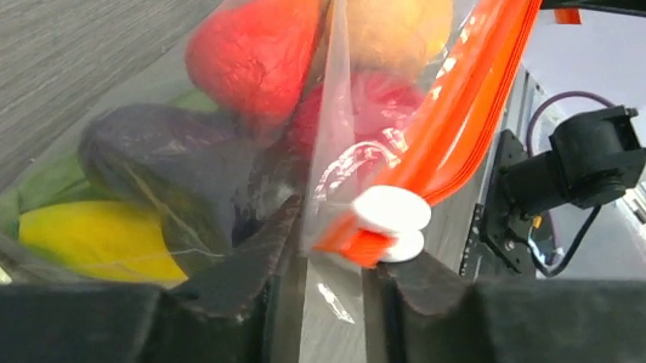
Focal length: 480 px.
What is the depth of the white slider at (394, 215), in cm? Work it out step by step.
Real size ≈ 1.7 cm
Opposite edges: (376, 186), (418, 252)
Apparent size = √((418 - 376)² + (252 - 186)²) = 78 px
Distance from the camera = focal length × real size / apparent size = 480 × 1.7 / 78 = 10.5 cm
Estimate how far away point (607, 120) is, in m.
0.471
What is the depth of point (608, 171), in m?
0.452
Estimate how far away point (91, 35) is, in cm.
29.4
